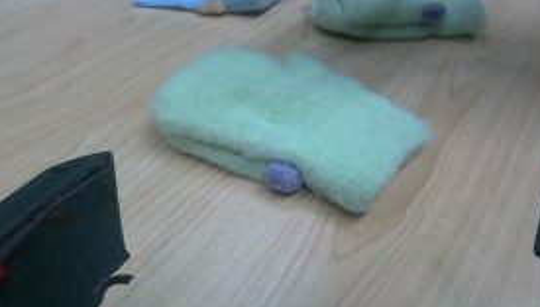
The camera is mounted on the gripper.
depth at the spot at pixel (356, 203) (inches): 6
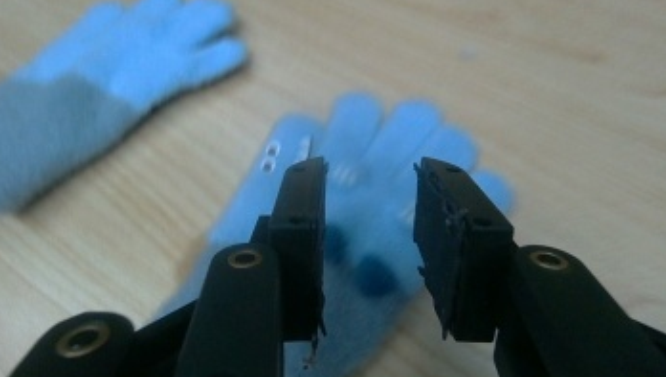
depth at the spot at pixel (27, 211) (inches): 6
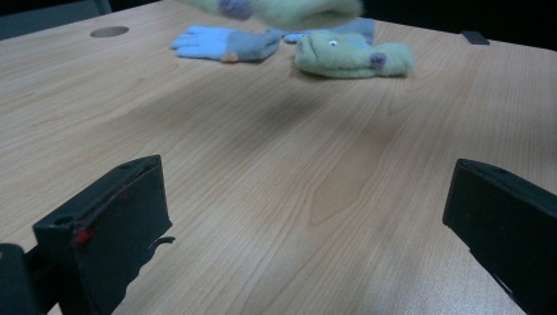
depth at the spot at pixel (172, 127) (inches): 9
